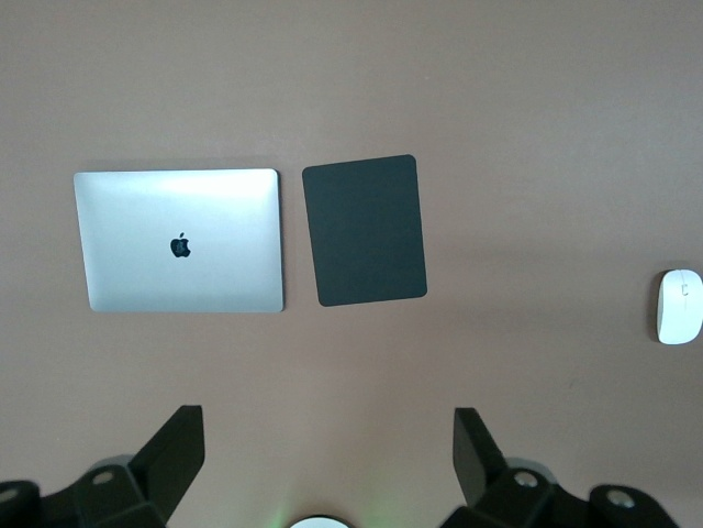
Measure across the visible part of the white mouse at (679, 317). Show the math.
True size ~ 11.0 cm
Edges: (679, 270), (679, 343)
Size in pixels = 343 - 270 = 73 px
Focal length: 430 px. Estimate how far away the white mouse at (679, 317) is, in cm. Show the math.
Depth = focal length * true size / size in pixels = 430 * 11.0 / 73 = 64.8 cm
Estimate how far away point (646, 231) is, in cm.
61.1
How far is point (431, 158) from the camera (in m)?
0.603
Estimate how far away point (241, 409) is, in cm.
68.4
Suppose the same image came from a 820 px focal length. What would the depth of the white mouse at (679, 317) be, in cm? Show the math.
Depth = focal length * true size / size in pixels = 820 * 11.0 / 73 = 123.6 cm
